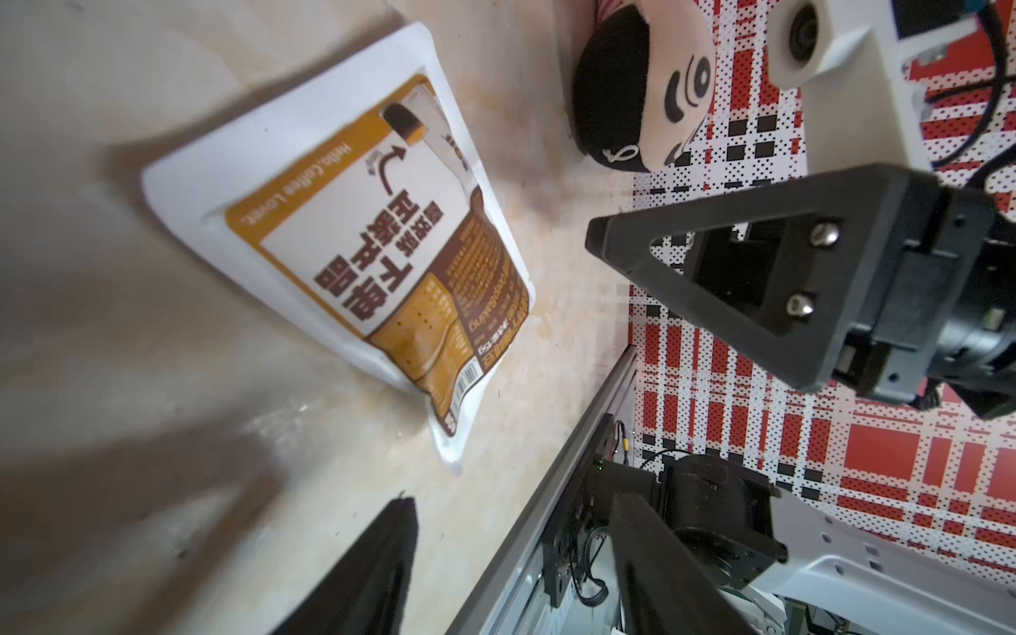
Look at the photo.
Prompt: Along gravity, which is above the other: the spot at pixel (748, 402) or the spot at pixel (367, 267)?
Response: spot at pixel (748, 402)

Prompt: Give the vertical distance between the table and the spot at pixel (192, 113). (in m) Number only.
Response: 0.000

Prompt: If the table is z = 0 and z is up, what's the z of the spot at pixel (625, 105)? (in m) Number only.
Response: 0.042

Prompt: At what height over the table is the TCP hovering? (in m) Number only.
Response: 0.059

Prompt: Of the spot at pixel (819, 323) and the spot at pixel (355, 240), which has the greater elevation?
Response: spot at pixel (819, 323)

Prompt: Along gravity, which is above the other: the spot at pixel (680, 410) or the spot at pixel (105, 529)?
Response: spot at pixel (680, 410)

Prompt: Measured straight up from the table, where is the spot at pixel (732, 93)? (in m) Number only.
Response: 0.114

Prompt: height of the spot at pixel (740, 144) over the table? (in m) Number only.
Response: 0.129

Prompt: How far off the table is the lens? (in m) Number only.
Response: 0.100

